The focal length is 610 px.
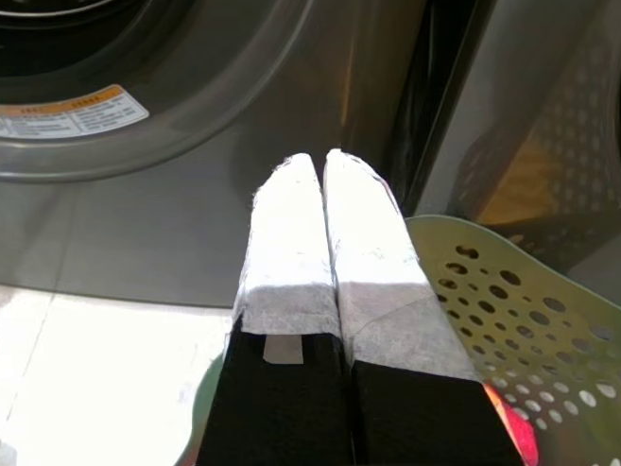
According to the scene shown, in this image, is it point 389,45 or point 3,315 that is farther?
point 3,315

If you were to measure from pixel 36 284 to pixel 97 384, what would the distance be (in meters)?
0.147

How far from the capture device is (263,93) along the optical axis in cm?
43.2

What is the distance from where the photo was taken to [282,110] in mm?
450

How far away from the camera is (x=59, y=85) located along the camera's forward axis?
1.582 ft

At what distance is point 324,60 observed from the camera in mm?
405

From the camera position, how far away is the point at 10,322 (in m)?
0.768

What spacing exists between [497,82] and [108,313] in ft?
1.886

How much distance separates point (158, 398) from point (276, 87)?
457mm

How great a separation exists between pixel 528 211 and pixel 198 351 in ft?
1.452

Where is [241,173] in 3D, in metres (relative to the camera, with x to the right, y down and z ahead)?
(-0.059, -0.053, 0.526)

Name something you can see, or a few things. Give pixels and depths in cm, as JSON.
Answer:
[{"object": "laundry basket", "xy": [560, 364], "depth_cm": 57.4}]

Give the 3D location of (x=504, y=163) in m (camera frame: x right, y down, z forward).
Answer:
(0.140, -0.051, 0.453)

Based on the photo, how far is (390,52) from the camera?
415 millimetres

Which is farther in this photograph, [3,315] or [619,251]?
[3,315]

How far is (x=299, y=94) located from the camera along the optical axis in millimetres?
436

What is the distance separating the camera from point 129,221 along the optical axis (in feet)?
1.968
